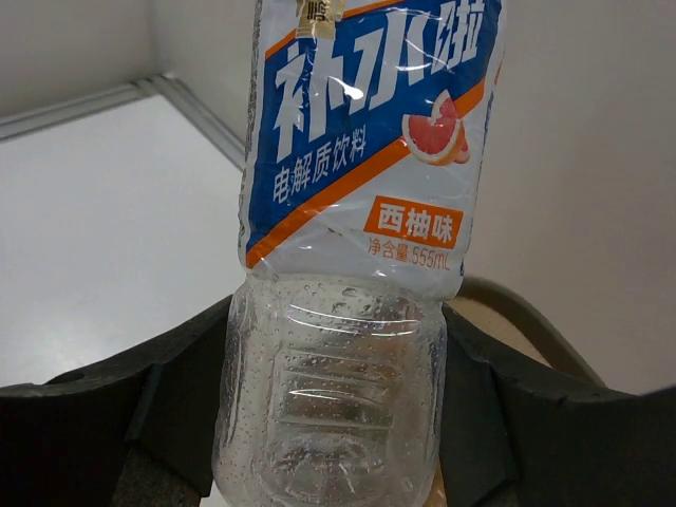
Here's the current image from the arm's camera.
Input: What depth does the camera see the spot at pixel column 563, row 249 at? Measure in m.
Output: roughly 0.450 m
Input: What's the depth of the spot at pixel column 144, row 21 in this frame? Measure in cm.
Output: roughly 74.9 cm
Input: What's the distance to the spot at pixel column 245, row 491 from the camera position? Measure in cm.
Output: roughly 10.0 cm
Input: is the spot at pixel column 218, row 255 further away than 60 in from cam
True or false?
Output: false
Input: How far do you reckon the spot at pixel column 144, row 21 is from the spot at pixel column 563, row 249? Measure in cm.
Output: roughly 79.6 cm
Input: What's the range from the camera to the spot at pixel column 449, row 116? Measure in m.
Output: roughly 0.094 m
